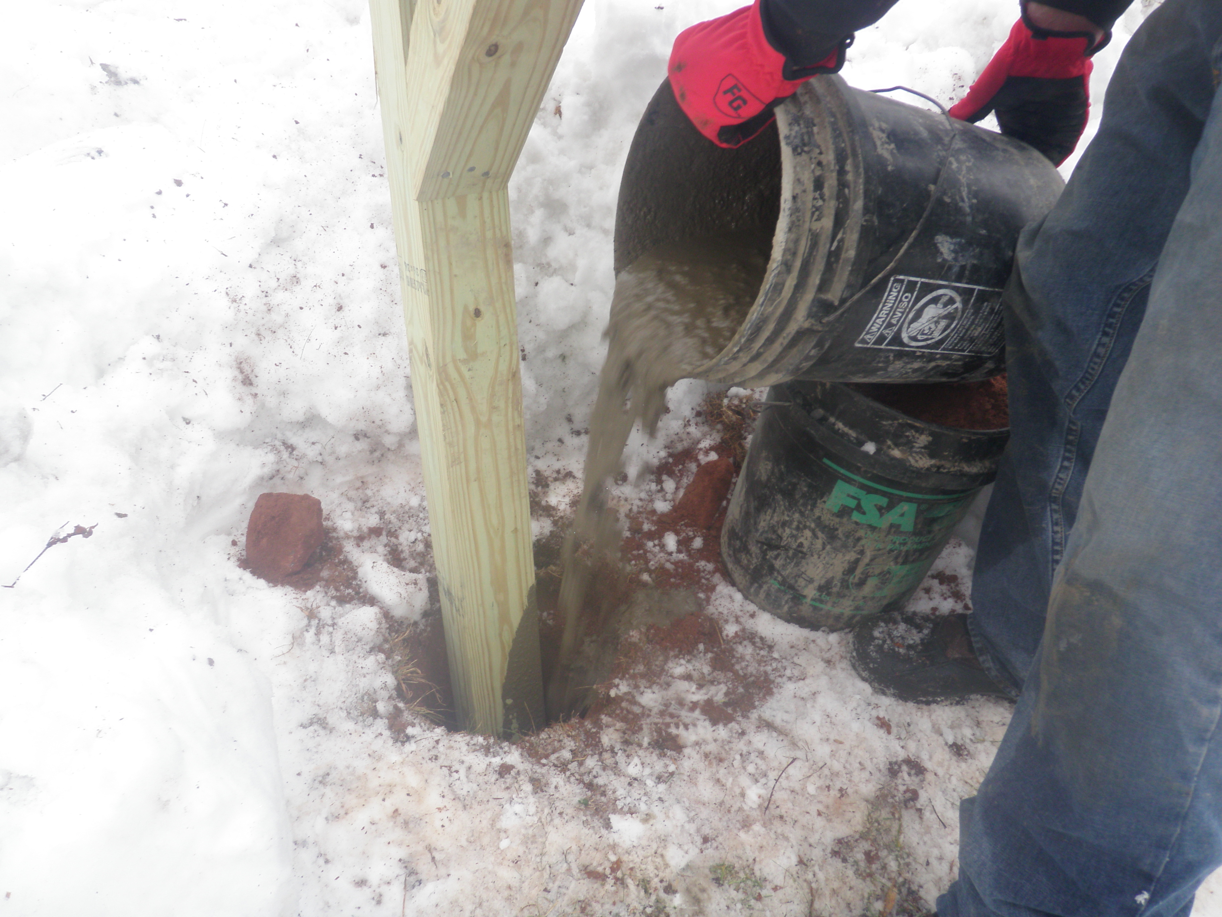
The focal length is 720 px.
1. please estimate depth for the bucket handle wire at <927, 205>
56.5 cm.
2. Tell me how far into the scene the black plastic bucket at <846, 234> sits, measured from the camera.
54.6 cm.
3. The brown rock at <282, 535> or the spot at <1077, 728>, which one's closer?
The spot at <1077, 728>.
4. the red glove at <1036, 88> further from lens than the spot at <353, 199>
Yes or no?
No.
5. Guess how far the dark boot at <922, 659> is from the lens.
83.4 cm.
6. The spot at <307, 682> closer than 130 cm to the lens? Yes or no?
Yes.
